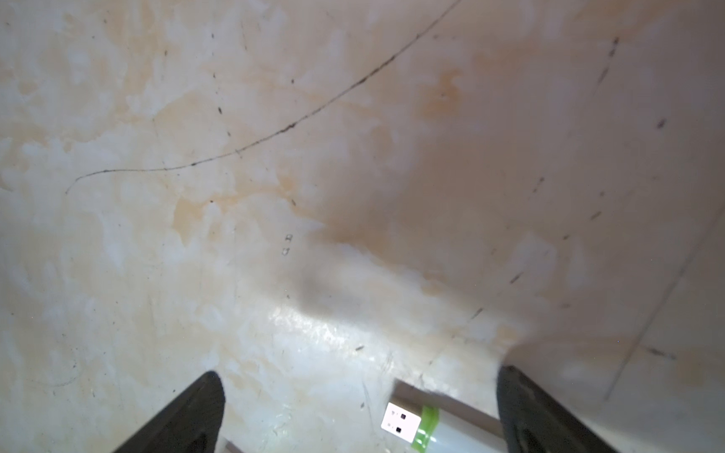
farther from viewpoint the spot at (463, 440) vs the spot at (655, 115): the spot at (463, 440)
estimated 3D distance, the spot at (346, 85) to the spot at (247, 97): 39 mm
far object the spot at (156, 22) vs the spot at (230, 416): the spot at (230, 416)
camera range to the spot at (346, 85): 94 mm
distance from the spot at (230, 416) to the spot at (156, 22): 167 mm
